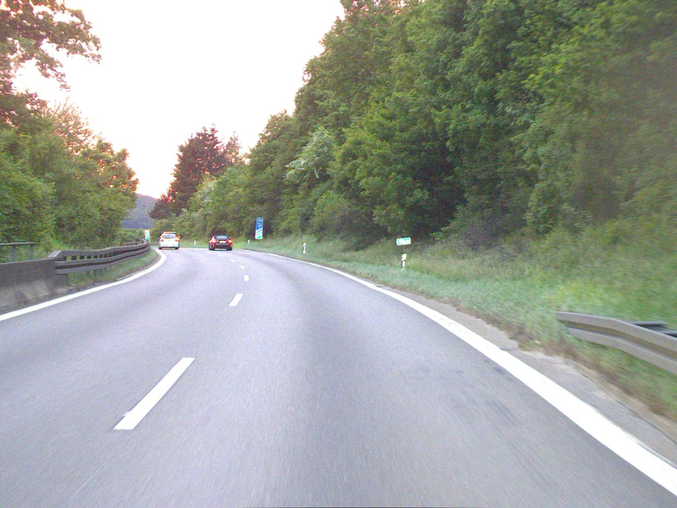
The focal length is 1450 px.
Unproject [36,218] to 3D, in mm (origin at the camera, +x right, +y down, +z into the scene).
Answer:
(-11615, -1363, 55917)

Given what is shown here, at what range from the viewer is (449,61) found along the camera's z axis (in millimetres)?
63639

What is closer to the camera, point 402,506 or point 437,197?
point 402,506

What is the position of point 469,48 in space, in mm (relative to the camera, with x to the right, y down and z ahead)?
(5659, -8872, 62783)

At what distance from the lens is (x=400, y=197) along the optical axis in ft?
225

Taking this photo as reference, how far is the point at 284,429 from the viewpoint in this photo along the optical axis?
11.6 meters

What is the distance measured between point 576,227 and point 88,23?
639 inches

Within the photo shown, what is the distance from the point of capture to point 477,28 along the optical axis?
58.8 meters

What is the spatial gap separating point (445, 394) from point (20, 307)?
47.2 ft

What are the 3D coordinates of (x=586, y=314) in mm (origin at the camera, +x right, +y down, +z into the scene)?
(3196, 777, 18681)

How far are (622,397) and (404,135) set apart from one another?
183ft

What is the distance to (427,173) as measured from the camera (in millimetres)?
68342

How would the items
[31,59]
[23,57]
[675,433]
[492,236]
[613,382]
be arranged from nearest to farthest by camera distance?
[675,433] → [613,382] → [23,57] → [31,59] → [492,236]

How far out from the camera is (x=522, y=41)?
53.1 metres

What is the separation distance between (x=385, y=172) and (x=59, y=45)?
1148 inches

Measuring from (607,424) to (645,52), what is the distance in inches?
906

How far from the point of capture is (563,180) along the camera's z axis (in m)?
45.5

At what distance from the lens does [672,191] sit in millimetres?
32641

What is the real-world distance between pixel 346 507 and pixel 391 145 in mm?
59874

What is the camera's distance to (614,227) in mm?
39632

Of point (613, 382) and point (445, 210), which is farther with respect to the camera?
point (445, 210)

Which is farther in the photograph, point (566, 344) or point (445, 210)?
point (445, 210)

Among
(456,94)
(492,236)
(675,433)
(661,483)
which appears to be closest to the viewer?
(661,483)
